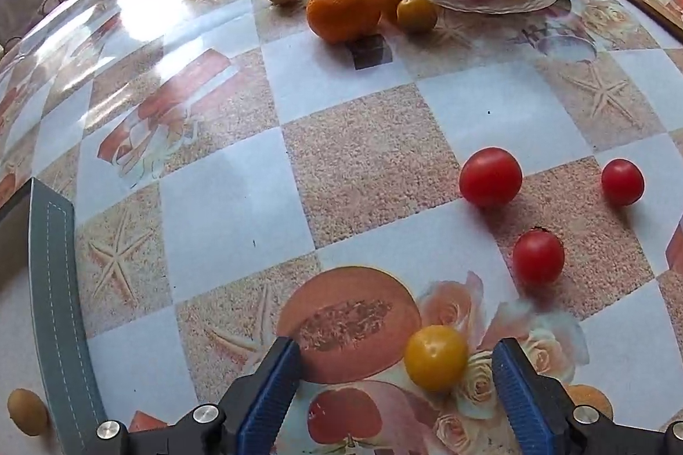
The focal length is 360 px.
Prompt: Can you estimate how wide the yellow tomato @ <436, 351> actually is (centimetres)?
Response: around 2.0 cm

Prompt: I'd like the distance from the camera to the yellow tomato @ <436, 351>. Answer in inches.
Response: around 4.2 in

